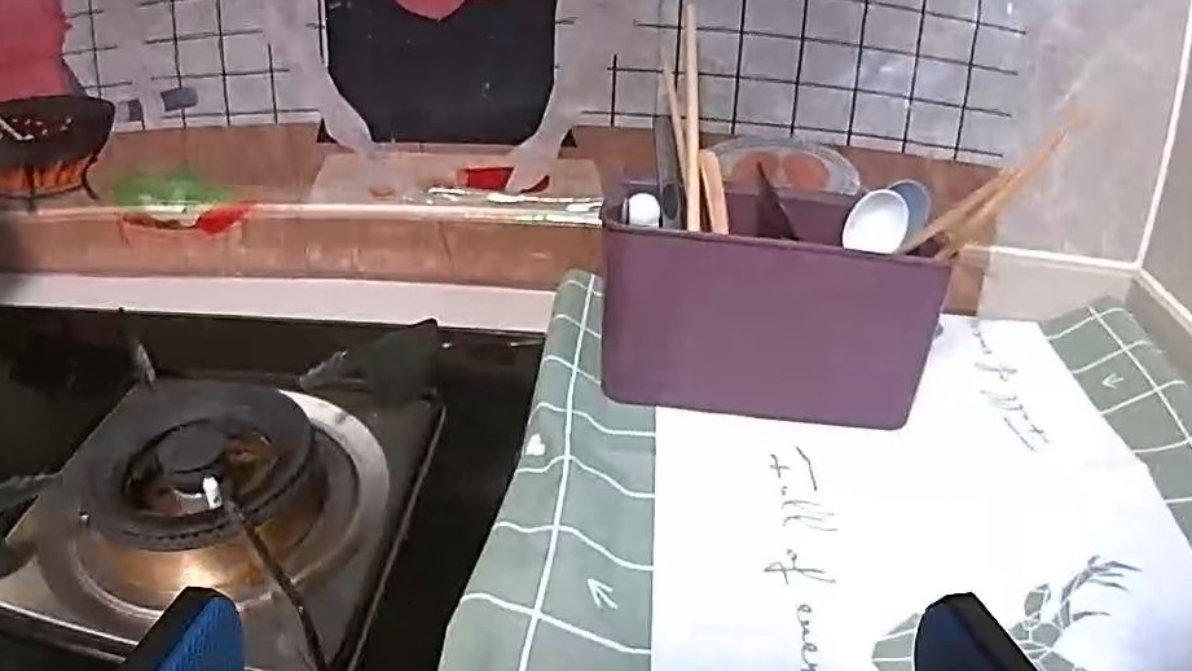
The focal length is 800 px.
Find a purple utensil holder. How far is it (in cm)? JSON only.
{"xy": [742, 325], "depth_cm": 40.9}
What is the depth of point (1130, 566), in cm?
32.2
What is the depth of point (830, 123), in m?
0.502
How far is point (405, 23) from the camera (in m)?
0.492
